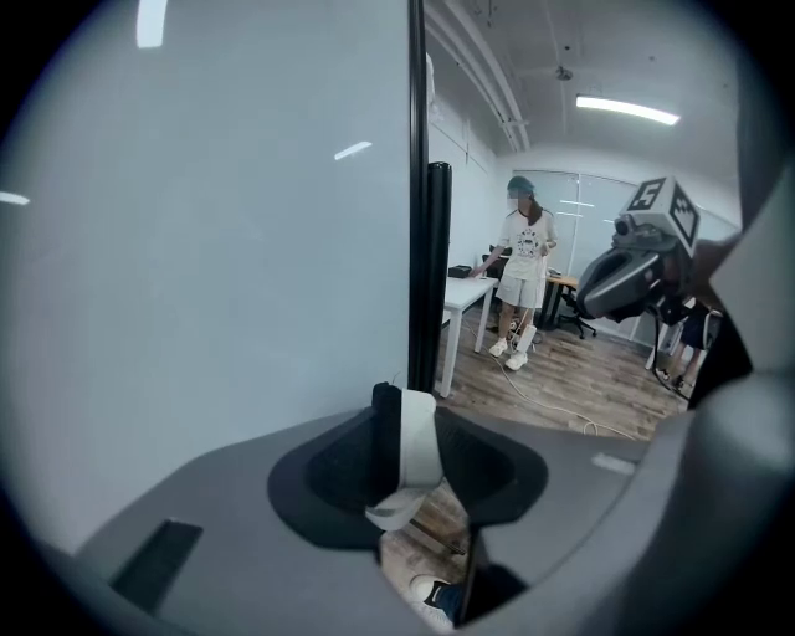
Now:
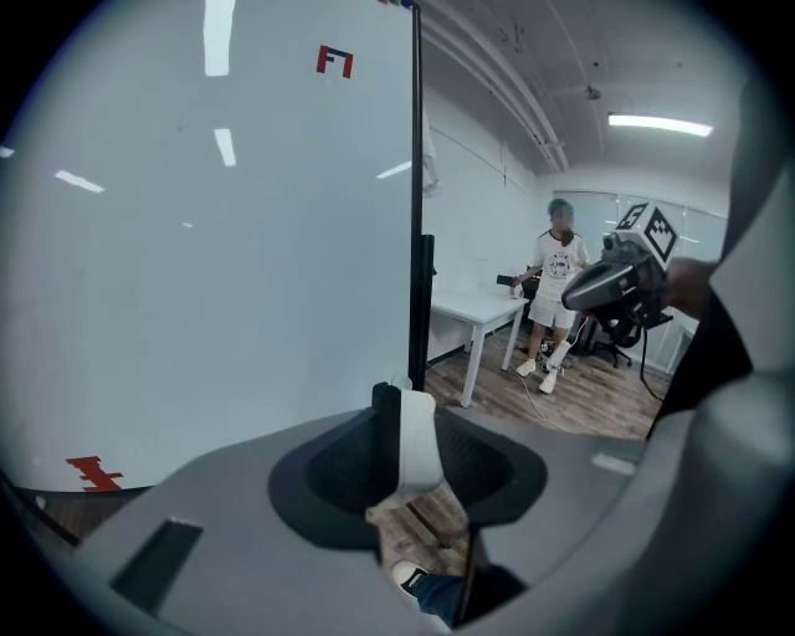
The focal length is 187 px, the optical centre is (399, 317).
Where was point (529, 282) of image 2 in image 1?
[496, 262]
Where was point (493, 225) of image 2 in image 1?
[456, 204]
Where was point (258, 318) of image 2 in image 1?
out of view
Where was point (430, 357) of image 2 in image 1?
hidden
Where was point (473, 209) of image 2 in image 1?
hidden
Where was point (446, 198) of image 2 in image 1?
hidden
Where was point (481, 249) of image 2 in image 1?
hidden
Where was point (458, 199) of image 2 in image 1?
hidden
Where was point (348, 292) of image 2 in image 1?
[253, 295]
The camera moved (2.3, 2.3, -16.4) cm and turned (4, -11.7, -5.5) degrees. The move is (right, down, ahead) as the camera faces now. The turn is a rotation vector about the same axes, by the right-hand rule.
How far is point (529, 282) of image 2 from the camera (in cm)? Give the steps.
In image 1: (496, 262)
Lens distortion: too large to triangulate
Estimated depth: about 245.0 cm
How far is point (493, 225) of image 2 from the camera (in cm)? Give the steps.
In image 1: (456, 204)
Lens distortion: too large to triangulate
Estimated depth: about 191.8 cm
